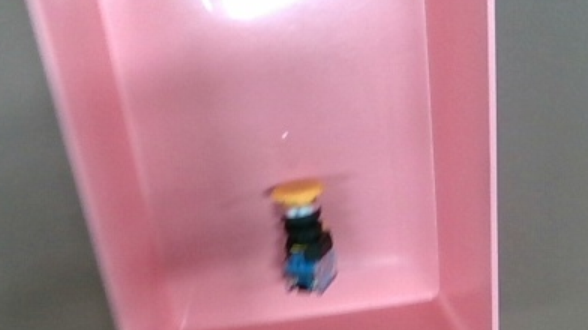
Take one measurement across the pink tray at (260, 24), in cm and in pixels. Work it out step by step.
Physical span ≈ 24.2 cm
Edge pixels: (73, 161), (494, 107)
Apparent span = √((494 − 73)² + (161 − 107)²) = 424 px
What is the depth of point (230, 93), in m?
0.417
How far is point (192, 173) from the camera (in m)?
0.439
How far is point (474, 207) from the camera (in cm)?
37.2
